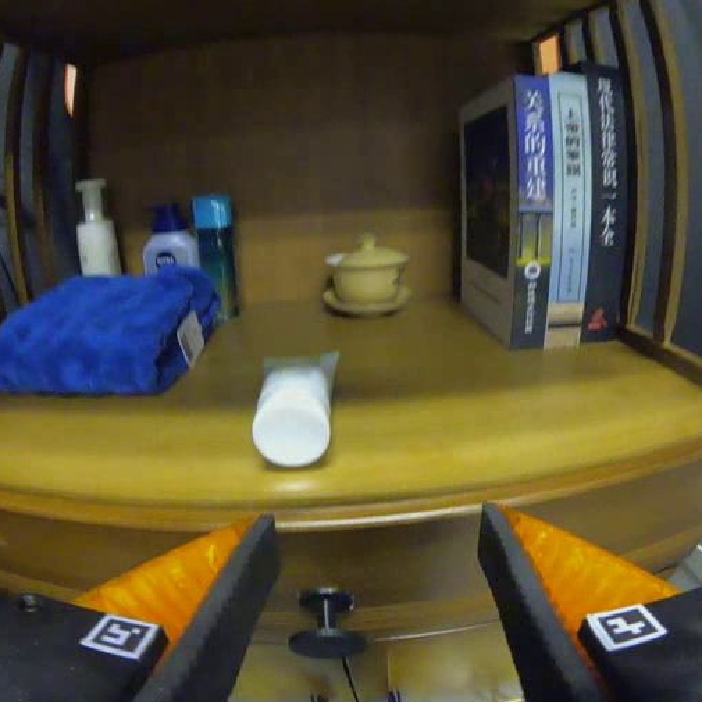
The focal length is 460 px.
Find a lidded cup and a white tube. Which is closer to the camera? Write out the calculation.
Lidded cup: pixel (367, 274), depth ≈ 43.8 cm
White tube: pixel (294, 409), depth ≈ 20.8 cm
Comparison: 20.8 < 43.8
Closer: white tube
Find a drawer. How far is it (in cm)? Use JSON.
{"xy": [385, 580], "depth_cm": 20.0}
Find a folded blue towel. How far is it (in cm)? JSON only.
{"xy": [102, 332], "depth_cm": 28.6}
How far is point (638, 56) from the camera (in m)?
0.261
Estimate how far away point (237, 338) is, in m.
0.416
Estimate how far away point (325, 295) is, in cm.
48.4
